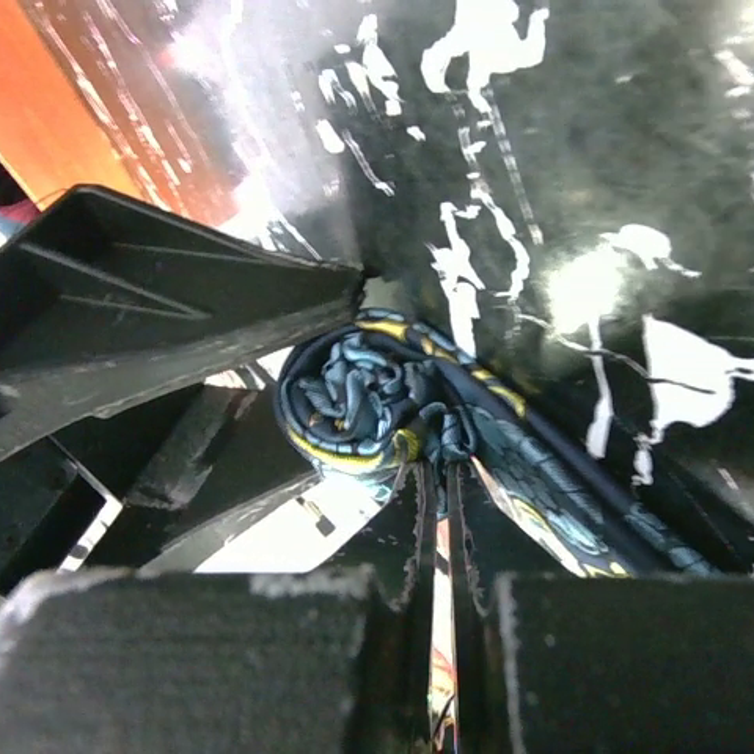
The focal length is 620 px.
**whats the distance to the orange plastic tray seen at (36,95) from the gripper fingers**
30.2 cm

